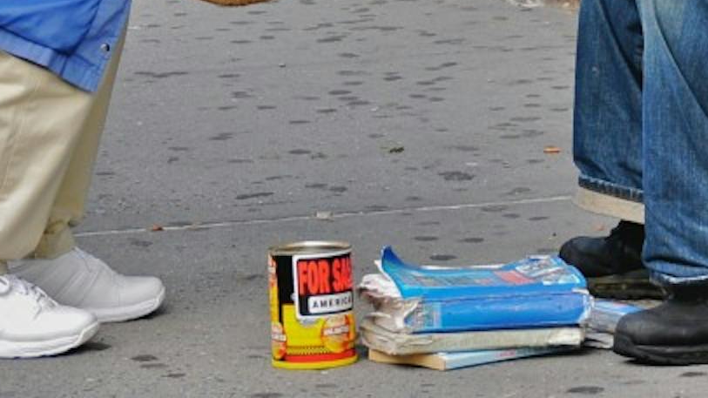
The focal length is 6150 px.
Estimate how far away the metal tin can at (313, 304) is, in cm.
839.8
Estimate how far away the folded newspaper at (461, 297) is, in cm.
849.2
